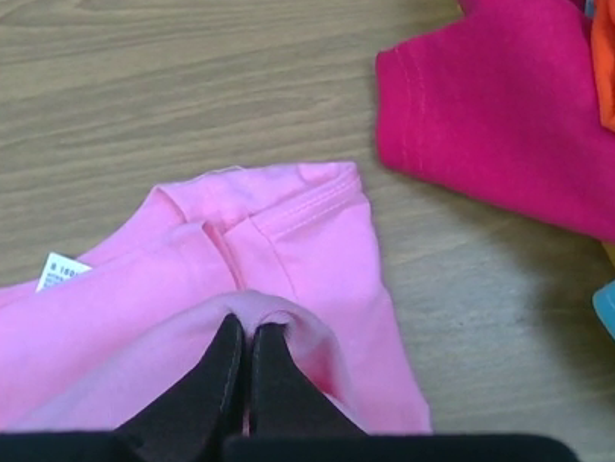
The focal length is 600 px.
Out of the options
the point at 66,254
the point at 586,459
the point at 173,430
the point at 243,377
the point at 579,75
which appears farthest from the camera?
the point at 66,254

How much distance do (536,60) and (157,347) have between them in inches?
6.53

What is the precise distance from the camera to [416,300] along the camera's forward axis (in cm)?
27.3

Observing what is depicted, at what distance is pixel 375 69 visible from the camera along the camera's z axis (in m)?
0.281

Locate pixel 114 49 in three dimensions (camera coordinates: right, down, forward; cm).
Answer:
(-9.8, -9.2, 30.0)

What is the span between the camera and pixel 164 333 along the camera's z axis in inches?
6.09

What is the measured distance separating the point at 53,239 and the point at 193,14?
0.434 feet

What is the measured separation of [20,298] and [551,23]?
0.252 meters

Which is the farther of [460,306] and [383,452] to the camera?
[460,306]

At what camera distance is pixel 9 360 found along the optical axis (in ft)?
0.867

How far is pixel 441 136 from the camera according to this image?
0.855ft

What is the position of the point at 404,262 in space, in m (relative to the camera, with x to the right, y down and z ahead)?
(0.044, 0.014, 0.276)

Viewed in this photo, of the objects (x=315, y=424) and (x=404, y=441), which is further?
(x=315, y=424)

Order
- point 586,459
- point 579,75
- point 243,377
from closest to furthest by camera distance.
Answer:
point 243,377
point 579,75
point 586,459

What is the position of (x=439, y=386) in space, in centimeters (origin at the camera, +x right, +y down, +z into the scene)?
(5.8, 6.9, 26.6)

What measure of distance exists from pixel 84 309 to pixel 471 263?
17.8 centimetres

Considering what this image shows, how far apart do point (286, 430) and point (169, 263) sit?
0.202 meters

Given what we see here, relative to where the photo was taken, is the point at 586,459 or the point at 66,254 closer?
the point at 586,459

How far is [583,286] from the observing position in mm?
271

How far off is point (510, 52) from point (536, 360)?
0.132 meters

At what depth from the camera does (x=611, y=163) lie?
0.211m

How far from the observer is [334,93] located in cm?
29.1

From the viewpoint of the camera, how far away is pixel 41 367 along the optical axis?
0.264 metres
